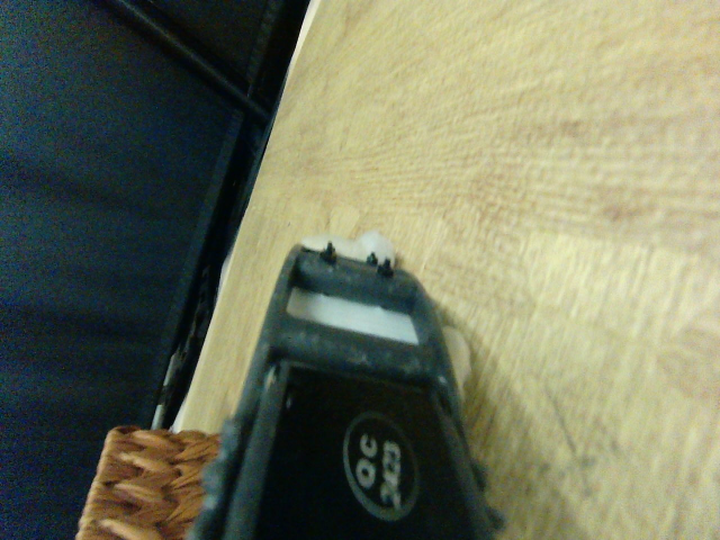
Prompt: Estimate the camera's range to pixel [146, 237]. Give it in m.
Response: 0.466 meters

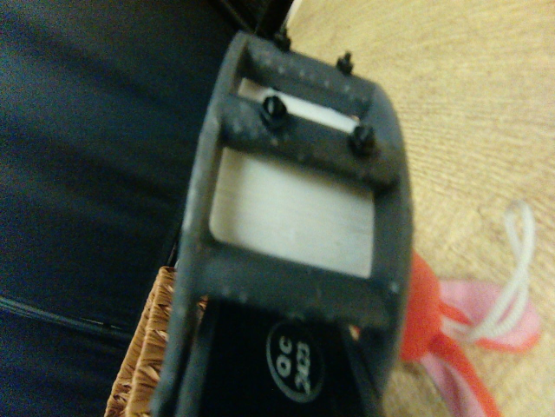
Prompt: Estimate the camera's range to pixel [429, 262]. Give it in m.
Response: 0.103 meters

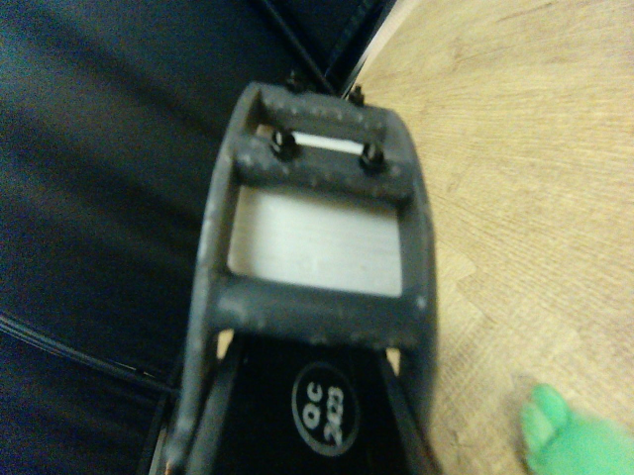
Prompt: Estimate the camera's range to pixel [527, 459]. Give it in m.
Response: 0.129 meters

